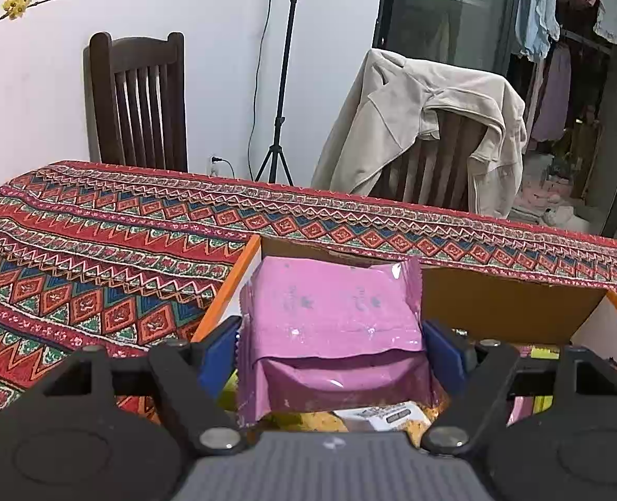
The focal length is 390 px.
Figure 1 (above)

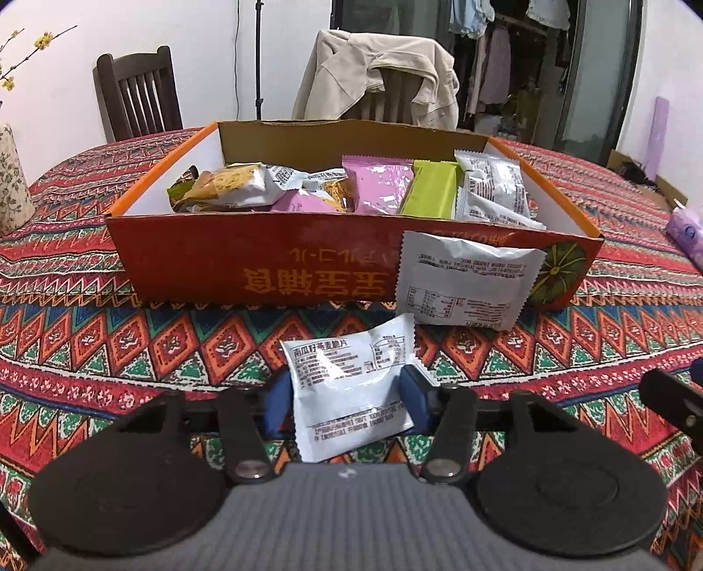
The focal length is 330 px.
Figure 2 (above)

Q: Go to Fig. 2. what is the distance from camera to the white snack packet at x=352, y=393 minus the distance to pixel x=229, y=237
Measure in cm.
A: -2.8
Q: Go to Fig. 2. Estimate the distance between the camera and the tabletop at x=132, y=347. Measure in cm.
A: 17.0
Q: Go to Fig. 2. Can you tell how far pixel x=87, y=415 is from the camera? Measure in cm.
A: 13.1
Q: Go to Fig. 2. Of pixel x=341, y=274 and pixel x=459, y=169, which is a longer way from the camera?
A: pixel x=459, y=169
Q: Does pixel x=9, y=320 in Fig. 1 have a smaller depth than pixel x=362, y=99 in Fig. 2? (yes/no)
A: Yes.
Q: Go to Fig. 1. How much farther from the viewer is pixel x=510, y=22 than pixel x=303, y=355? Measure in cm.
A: 135.5
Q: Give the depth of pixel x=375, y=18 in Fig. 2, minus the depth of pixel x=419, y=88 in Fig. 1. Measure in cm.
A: 48.1
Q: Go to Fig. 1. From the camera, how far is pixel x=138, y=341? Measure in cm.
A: 27.7
